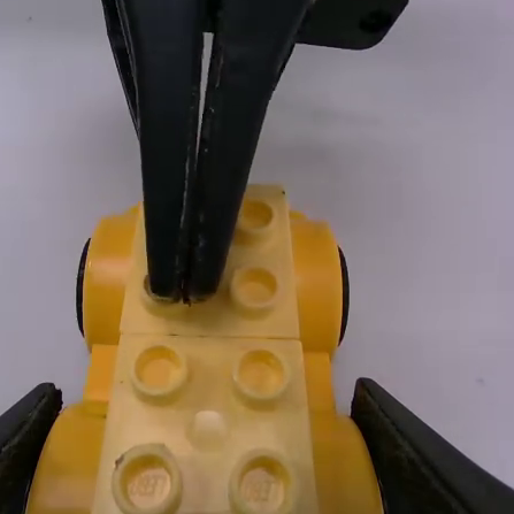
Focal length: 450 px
Input: In the wrist camera image, what side-to-side and up-down translation aligns the tool tip with the pale yellow studded blocks located at 211,400?
Output: right 0.000 metres and up 0.024 metres
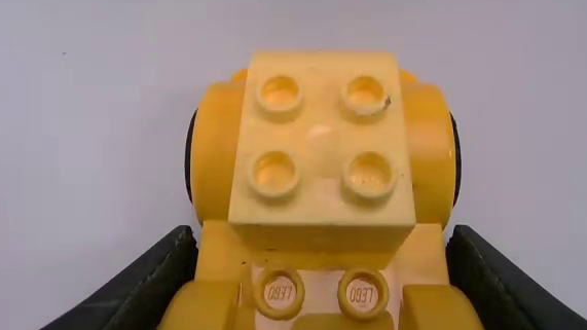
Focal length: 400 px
Input: In the wrist camera image, what side-to-side and up-down translation aligns the tool tip with the pale yellow four-stud block located at 323,138?
Output: right 0.001 metres and up 0.034 metres
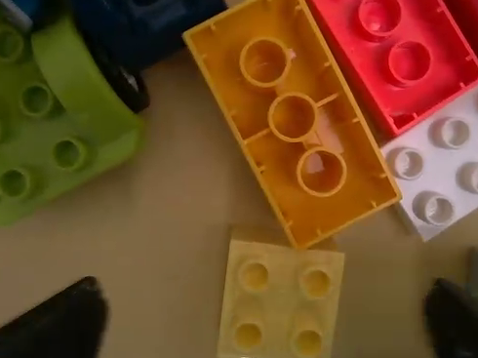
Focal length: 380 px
Input: In the wrist camera image, what side-to-side and up-down translation aligns the tool tip with the upturned bright-red brick located at 362,6?
Output: right 0.029 metres and up 0.065 metres
